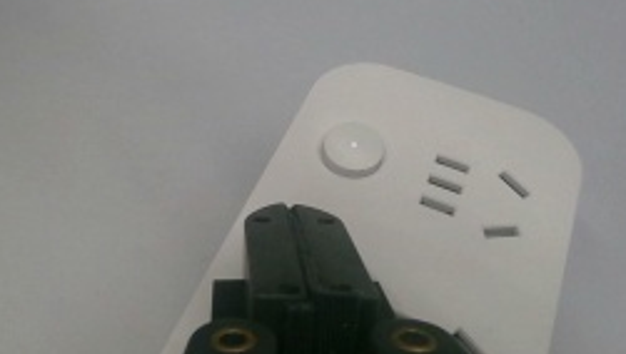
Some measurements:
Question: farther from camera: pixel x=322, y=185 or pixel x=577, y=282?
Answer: pixel x=577, y=282

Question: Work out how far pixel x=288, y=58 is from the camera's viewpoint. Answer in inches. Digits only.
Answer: 7.6

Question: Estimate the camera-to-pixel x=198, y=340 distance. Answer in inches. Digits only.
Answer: 2.7

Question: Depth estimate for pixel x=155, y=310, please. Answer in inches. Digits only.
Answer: 5.2

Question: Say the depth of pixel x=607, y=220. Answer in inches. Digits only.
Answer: 6.8

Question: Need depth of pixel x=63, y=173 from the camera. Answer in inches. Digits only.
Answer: 6.0

